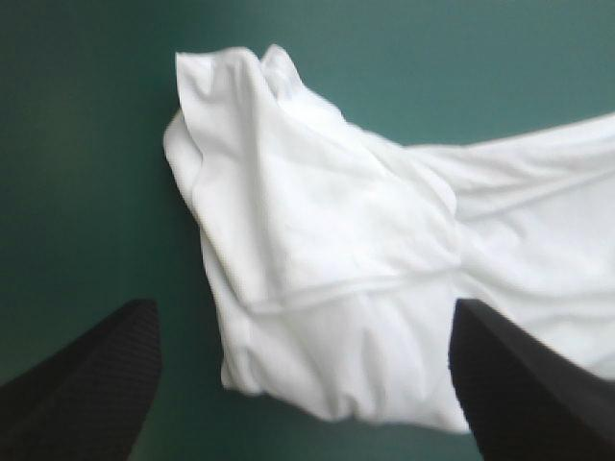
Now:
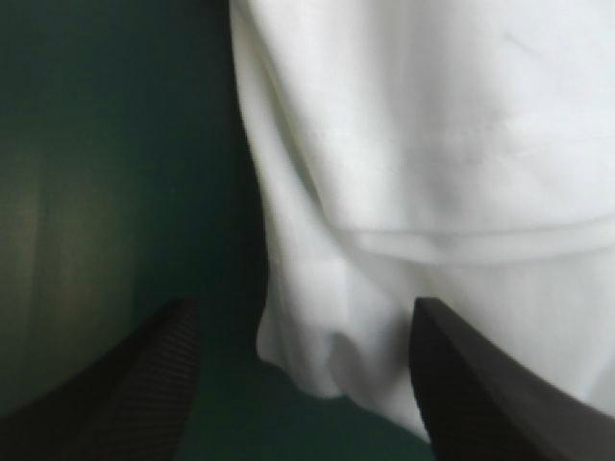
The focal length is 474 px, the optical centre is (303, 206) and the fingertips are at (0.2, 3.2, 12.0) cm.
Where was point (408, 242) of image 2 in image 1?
[271, 305]
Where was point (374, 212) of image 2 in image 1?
[256, 295]
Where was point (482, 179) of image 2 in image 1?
[287, 275]
